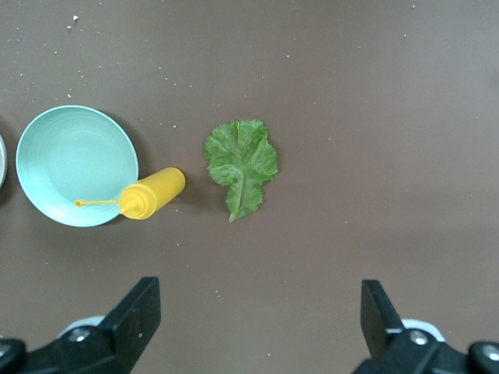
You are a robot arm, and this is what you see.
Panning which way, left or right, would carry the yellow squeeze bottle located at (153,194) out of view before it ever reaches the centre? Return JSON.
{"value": "right"}

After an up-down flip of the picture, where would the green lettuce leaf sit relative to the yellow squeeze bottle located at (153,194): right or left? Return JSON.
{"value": "right"}

